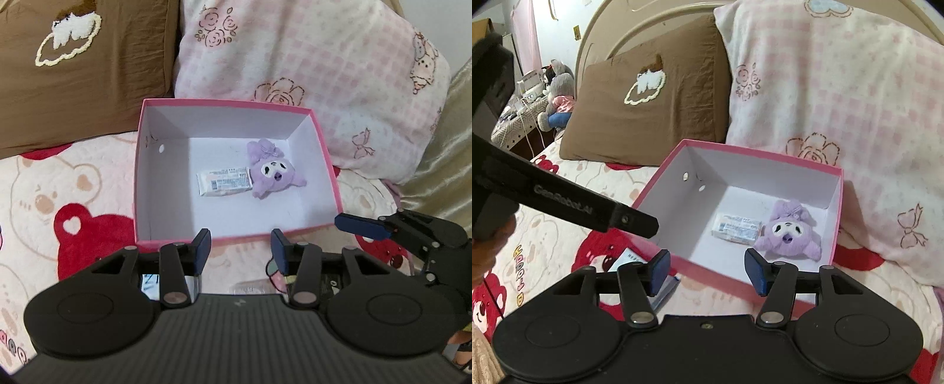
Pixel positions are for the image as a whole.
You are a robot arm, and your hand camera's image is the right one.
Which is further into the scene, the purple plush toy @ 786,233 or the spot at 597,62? spot at 597,62
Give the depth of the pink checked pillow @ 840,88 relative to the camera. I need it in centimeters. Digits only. 24.2
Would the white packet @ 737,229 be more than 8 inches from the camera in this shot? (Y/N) Y
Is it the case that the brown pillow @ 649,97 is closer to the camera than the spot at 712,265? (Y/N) N
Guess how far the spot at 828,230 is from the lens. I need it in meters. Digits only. 0.290
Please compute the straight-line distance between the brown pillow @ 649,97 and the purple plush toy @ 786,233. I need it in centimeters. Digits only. 40.6
